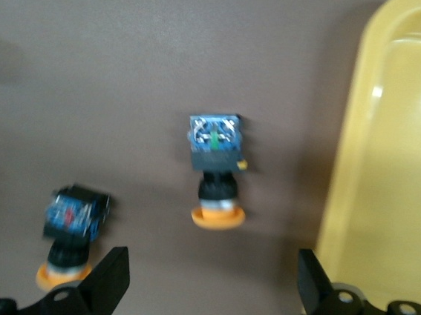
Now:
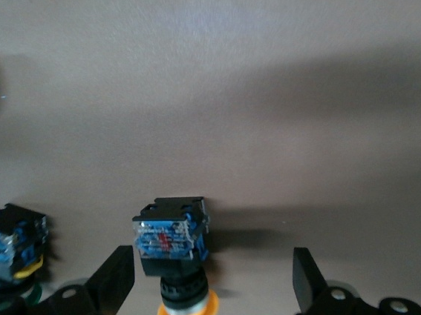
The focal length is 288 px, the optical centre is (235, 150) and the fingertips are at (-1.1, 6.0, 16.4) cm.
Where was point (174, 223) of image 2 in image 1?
[82, 203]
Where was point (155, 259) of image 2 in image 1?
[56, 227]
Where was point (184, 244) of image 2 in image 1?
[82, 223]
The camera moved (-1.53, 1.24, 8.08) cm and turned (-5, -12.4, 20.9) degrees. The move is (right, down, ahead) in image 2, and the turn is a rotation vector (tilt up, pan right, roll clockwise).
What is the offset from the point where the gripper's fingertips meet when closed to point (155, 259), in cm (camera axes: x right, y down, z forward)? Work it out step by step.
Same point in image 1: (56, 227)
Lens distortion: small
With the camera's turn undone = (56, 227) rotated by (5, 12.4, -20.9) degrees = (165, 237)
Parallax in y = 237 - 259 = -22 px
Pixels from centre = 237 - 150 = 87 px
Depth = (focal length × move down - pixels from centre × move ahead) / parallax = (288 × 1.24 - 87 × 8.08) / (-22) = (357.12 - 702.96) / (-22) = -345.84 / (-22) = 15.7 cm
Right of the camera = (x - centre x) × depth / focal length = (155 - 235) × 15.7 / 288 = -4.4 cm
Down from the camera = (y - centre y) × depth / focal length = (259 - 150) × 15.7 / 288 = 5.9 cm
From the fingertips = (right, down, depth) - fingertips = (-4.4, 5.9, 15.7) - (-1.1, 6.0, 16.4) = (-3.3, -0.1, -0.7) cm
Between the fingers? maybe
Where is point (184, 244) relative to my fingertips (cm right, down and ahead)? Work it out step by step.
Same point in image 1: (82, 223)
Lens distortion: small
With the camera's turn undone = (82, 223) rotated by (5, 12.4, -20.9) degrees = (183, 227)
Parallax in y = 227 - 244 = -17 px
Pixels from centre = 227 - 150 = 77 px
Depth = (focal length × move down - pixels from centre × move ahead) / parallax = (288 × 1.24 - 77 × 8.08) / (-17) = (357.12 - 622.16) / (-17) = -265.04 / (-17) = 15.6 cm
Right of the camera = (x - centre x) × depth / focal length = (184 - 235) × 15.6 / 288 = -2.8 cm
Down from the camera = (y - centre y) × depth / focal length = (244 - 150) × 15.6 / 288 = 5.1 cm
From the fingertips = (right, down, depth) - fingertips = (-2.8, 5.1, 15.6) - (-1.1, 6.0, 16.4) = (-1.7, -0.9, -0.8) cm
Between the fingers? yes
